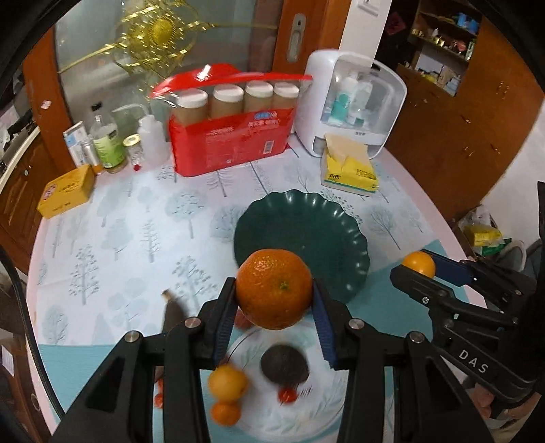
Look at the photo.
d(the avocado seen at [284, 365], the yellow tissue pack seen at [348, 170]) (cm):
39.8
depth of the avocado seen at [284, 365] (cm):
21.2
depth reading for the yellow tissue pack seen at [348, 170] (cm):
43.0
farther from viewpoint the spot at [297, 361] vs the plate seen at [317, 225]:
plate seen at [317, 225]
the yellow grapefruit seen at [227, 381] camera depth (cm):
19.8
the spot at [330, 380]/the spot at [431, 181] farther from lens:
spot at [431, 181]
Distance (the large orange mandarin seen at [275, 288], the spot at [239, 67]) (cm):
60.8
less depth (the large orange mandarin seen at [275, 288] vs the spot at [230, 238]):
large orange mandarin seen at [275, 288]
